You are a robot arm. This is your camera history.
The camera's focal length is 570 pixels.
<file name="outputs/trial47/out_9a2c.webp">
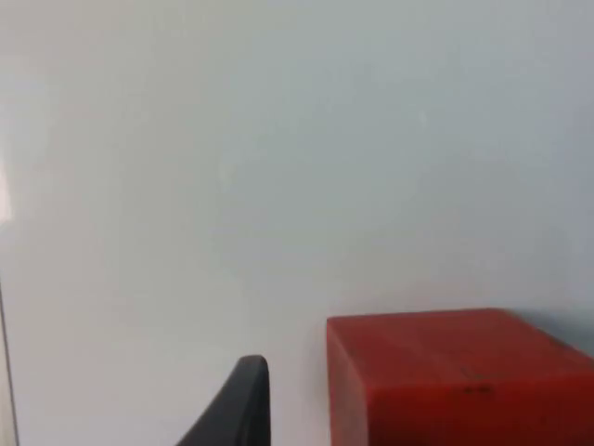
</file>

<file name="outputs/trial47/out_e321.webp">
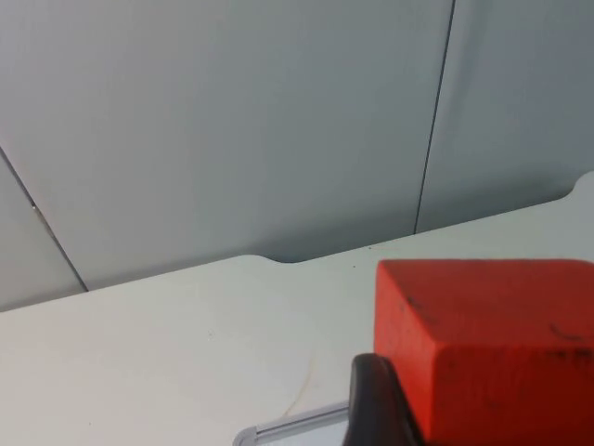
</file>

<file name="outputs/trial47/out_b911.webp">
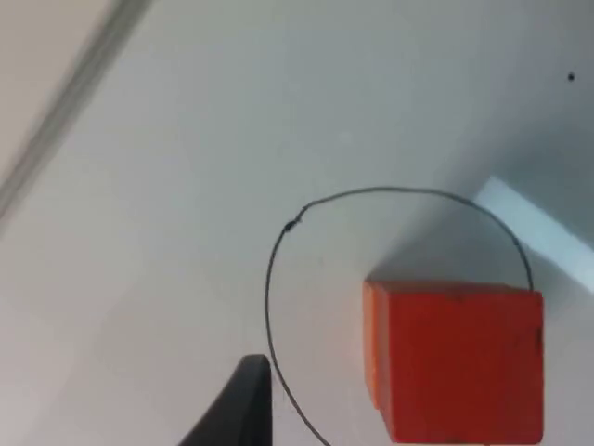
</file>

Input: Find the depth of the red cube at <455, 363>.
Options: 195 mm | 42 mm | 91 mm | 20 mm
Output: 195 mm
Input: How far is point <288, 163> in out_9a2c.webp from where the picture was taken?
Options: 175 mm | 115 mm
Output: 175 mm
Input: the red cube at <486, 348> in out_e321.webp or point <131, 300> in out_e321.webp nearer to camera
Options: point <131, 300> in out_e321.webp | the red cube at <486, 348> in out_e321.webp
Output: the red cube at <486, 348> in out_e321.webp
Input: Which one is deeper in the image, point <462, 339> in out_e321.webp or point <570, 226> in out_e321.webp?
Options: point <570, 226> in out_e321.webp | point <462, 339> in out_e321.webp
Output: point <570, 226> in out_e321.webp
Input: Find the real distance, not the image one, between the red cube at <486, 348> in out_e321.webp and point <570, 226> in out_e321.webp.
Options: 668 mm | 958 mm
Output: 668 mm
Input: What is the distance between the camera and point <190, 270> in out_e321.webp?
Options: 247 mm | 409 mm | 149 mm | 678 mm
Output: 678 mm
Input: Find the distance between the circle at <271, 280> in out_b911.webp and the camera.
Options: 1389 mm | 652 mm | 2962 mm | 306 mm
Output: 306 mm
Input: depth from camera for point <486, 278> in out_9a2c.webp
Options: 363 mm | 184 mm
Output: 184 mm
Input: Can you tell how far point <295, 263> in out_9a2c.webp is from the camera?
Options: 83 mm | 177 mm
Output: 177 mm
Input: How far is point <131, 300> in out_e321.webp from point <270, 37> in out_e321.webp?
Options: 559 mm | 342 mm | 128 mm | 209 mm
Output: 342 mm
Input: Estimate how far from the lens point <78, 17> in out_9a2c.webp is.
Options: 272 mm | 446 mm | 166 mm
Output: 166 mm
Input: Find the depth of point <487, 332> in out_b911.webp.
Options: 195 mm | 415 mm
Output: 195 mm
